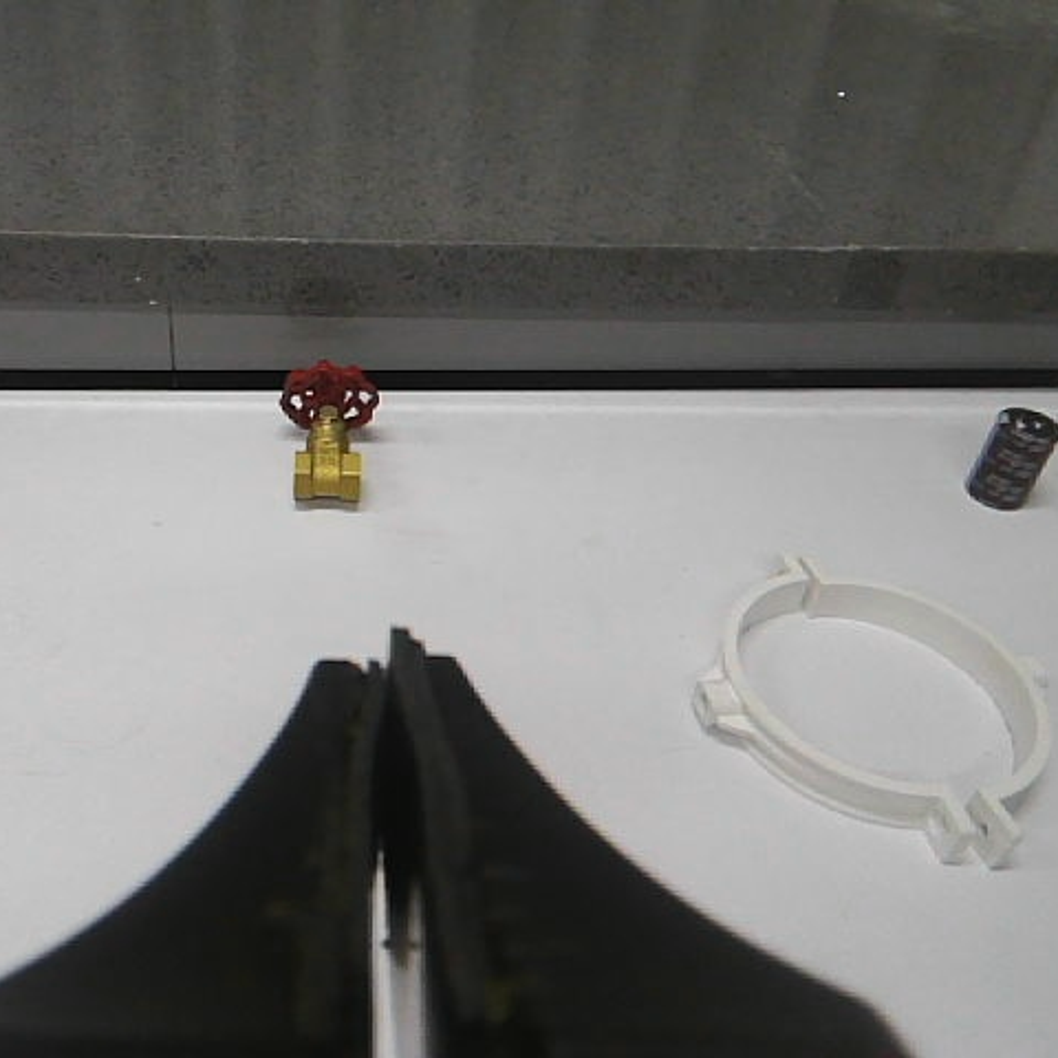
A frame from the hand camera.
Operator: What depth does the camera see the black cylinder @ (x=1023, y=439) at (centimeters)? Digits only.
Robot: 52.7
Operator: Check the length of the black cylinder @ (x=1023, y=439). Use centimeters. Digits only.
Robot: 5.2
